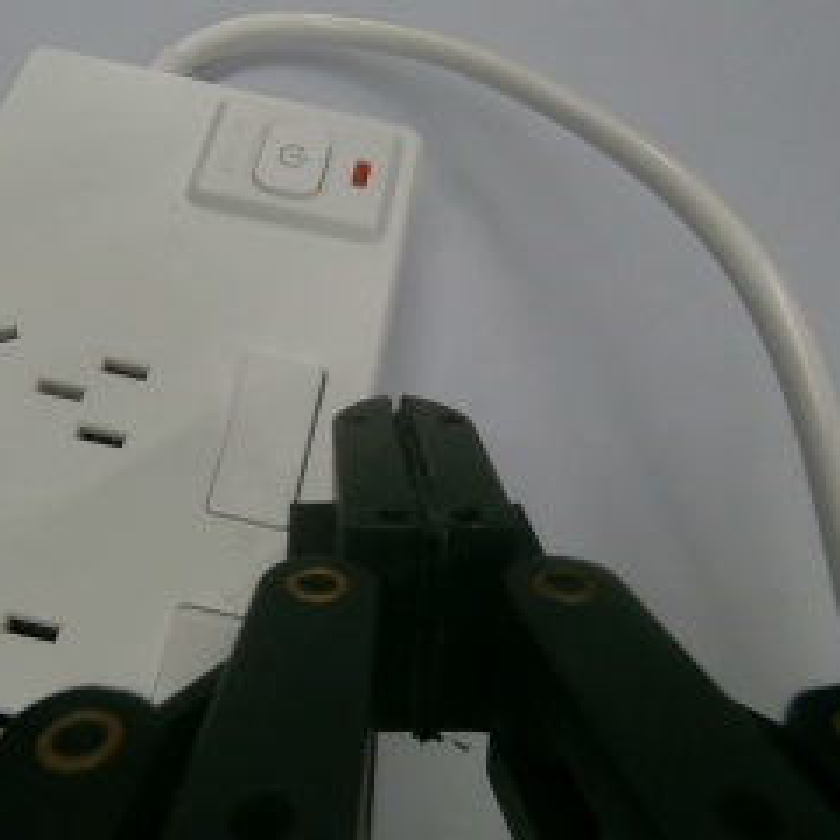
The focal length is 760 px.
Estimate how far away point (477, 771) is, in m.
0.125
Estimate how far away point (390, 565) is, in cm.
7.8
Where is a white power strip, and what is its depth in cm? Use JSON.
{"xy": [33, 456], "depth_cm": 12.0}
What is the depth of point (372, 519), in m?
0.079
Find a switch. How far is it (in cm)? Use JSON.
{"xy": [292, 166], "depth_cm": 14.7}
